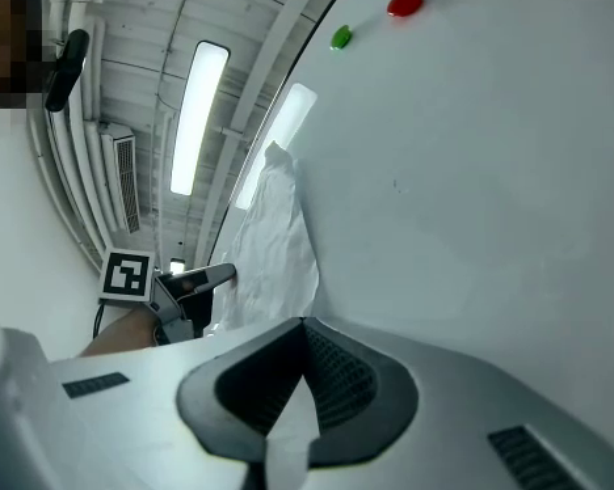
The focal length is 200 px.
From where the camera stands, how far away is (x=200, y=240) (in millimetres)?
2330

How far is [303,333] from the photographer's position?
105 mm

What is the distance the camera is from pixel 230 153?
4.743ft

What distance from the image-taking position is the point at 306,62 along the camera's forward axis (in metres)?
0.231

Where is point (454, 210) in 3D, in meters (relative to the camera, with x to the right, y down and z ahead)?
(0.055, -0.011, 0.064)

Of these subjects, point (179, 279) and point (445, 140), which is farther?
point (179, 279)

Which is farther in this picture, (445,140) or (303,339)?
(303,339)

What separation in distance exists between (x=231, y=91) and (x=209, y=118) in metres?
0.336

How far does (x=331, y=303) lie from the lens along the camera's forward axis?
117mm

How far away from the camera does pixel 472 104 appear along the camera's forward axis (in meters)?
0.054

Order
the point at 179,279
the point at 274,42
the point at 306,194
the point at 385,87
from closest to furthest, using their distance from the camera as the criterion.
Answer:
the point at 385,87, the point at 306,194, the point at 179,279, the point at 274,42

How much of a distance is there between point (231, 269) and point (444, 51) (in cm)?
34.0

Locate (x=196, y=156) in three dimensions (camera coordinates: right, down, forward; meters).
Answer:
(-0.816, -0.624, 1.244)

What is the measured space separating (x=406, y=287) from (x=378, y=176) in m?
0.058

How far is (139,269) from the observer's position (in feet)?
0.667

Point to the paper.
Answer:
(281,243)

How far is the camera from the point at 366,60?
0.369 feet

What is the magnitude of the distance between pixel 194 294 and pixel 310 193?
0.219m
